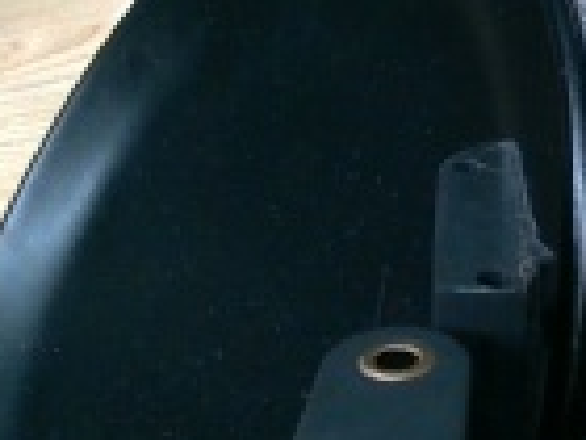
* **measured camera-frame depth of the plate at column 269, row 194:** 20.0cm.
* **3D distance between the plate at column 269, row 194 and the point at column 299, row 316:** 3.1cm.
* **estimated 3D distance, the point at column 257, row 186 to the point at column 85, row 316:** 5.4cm.
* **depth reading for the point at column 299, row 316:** 18.1cm.
